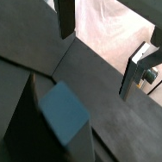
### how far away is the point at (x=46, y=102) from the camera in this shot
14.2 centimeters.

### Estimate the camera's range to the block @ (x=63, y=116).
13.0 centimeters.

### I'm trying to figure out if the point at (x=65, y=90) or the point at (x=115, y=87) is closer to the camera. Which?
The point at (x=65, y=90).

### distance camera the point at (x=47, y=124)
13.7 centimeters.

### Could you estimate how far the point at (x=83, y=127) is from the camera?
12.4 centimeters.

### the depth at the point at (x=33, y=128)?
14.6 centimeters.

